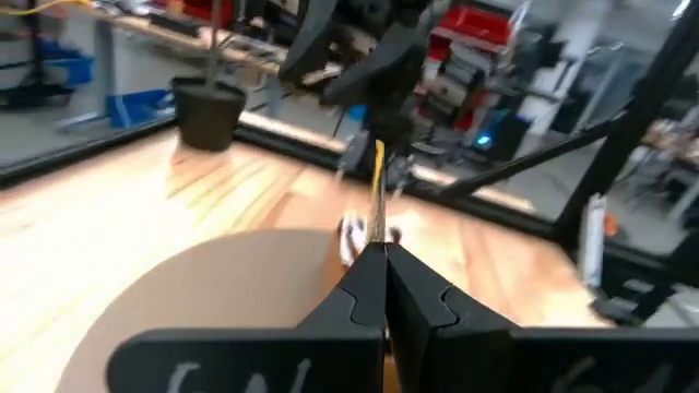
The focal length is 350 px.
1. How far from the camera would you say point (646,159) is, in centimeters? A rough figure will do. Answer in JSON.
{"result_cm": 448}
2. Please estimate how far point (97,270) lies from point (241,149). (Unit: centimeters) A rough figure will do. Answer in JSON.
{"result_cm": 35}
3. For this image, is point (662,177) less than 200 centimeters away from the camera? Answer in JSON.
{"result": false}
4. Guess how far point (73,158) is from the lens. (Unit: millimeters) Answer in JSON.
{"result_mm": 440}
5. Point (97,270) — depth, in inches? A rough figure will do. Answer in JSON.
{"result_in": 12}
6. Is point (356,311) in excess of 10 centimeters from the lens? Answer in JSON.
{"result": false}
